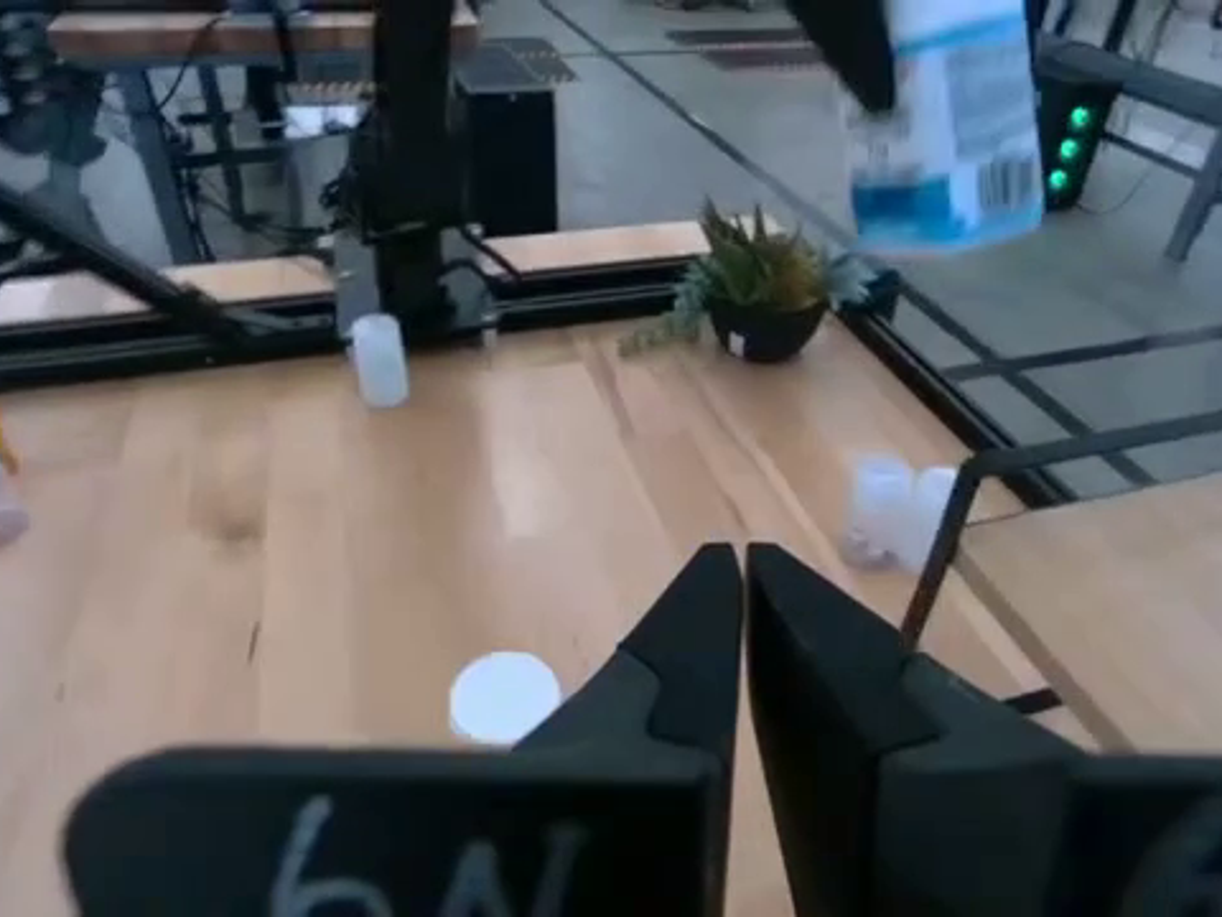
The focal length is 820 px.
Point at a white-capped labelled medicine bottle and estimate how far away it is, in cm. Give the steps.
Position in the image: (940, 154)
Opposite edges: (845, 132), (1036, 116)
Size in the image = sqrt((1036 - 845)**2 + (132 - 116)**2) = 192 px
Real size ~ 4.8 cm
Distance from the camera = focal length * real size / size in the image = 820 * 4.8 / 192 = 20.5 cm
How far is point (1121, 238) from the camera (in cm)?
318.3
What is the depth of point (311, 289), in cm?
74.2
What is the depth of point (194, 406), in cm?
59.9
